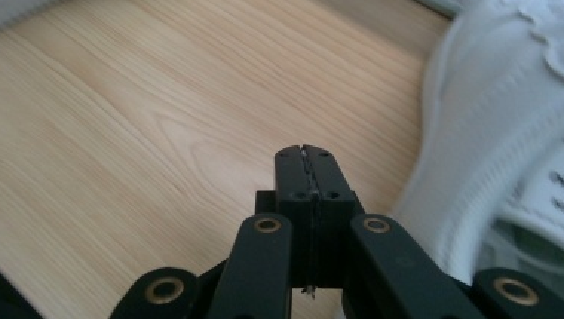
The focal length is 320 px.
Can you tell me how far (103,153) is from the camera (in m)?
0.170

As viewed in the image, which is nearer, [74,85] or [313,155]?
[313,155]

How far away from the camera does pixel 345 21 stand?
0.771 ft

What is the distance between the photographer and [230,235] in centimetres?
15.8

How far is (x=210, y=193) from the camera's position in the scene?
0.545 ft

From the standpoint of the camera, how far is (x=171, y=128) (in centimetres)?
18.1

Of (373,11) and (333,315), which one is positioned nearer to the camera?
(333,315)

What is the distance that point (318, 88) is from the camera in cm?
20.5

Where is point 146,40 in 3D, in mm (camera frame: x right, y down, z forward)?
(-90, -78, 208)

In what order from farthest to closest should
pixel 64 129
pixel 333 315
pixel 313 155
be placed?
pixel 64 129
pixel 333 315
pixel 313 155

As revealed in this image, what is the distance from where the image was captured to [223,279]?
0.054 meters

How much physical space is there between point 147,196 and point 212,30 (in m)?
0.123

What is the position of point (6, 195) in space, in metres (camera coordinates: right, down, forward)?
(-0.136, 0.018, 0.155)

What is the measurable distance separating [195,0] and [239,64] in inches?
2.69

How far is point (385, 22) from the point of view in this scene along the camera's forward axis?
0.239 metres

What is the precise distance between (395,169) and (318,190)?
0.116 metres

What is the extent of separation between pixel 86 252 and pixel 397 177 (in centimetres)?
16.2

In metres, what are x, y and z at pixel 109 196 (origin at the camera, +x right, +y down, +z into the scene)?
(-0.087, 0.019, 0.160)

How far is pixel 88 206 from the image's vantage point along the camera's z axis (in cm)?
15.7

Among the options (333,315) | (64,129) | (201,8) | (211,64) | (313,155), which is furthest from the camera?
(201,8)

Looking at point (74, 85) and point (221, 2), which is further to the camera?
point (221, 2)

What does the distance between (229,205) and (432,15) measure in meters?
0.213

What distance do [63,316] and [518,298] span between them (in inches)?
6.35
